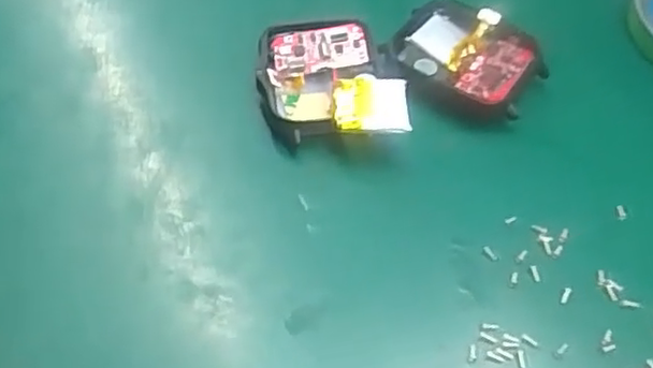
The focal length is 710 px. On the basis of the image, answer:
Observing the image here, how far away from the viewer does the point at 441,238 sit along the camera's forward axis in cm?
20.1

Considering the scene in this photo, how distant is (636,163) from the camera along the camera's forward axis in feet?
0.73

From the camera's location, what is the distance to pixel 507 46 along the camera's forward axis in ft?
0.76

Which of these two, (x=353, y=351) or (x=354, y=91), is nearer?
(x=353, y=351)

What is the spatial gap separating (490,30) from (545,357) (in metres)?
0.11

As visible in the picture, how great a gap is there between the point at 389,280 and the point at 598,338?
54 mm

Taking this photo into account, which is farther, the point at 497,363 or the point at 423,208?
the point at 423,208

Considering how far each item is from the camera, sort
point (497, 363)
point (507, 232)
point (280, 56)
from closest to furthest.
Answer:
point (497, 363), point (507, 232), point (280, 56)

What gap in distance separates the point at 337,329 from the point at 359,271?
18mm

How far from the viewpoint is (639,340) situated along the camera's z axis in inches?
7.33

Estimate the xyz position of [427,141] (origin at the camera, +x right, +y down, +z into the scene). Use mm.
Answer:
(31, -13, 218)

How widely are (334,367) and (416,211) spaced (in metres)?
0.05

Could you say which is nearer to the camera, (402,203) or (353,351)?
(353,351)

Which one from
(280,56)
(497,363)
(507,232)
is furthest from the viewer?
(280,56)

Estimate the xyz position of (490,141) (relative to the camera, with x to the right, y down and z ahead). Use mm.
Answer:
(50, -13, 220)

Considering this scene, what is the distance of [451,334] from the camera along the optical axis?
18.4cm

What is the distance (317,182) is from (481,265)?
0.05 m

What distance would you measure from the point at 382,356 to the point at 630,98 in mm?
125

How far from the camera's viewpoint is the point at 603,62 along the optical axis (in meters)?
0.25

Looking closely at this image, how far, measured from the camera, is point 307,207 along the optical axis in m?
0.20

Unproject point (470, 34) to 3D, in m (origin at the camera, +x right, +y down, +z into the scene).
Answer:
(0.047, -0.049, 0.235)

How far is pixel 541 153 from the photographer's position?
22.0 cm

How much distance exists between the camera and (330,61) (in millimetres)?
229
